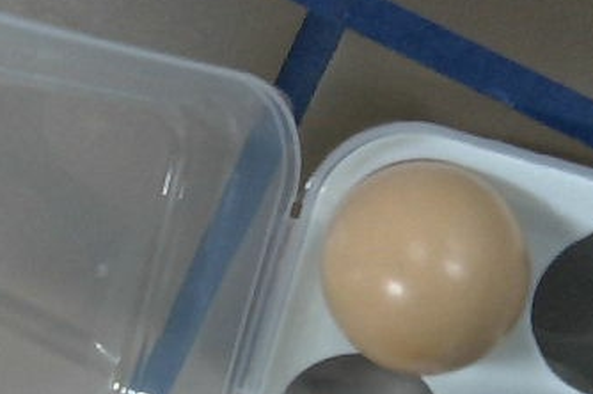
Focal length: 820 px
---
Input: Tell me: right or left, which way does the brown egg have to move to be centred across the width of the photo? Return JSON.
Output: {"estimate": "left"}
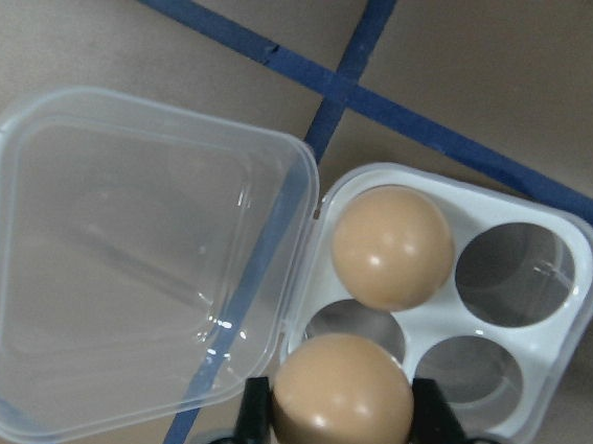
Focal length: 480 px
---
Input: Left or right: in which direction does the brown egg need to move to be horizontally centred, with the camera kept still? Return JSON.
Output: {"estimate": "left"}
